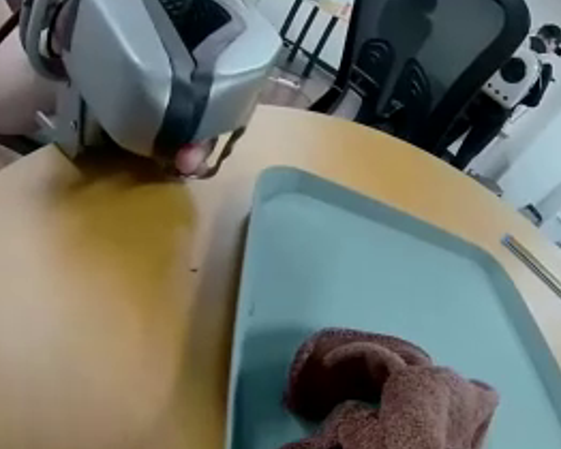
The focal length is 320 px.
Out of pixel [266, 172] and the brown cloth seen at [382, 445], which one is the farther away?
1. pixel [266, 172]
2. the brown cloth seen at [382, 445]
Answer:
1.
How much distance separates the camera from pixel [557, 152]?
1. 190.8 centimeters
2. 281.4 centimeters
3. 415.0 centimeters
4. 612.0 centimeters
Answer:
2.
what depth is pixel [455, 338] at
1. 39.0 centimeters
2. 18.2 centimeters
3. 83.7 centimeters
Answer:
2.
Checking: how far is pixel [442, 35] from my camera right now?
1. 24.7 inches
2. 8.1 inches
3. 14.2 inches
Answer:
1.
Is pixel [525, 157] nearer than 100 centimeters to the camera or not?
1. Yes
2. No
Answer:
2.
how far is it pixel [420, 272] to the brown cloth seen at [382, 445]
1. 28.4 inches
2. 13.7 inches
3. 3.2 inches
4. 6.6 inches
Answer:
4.
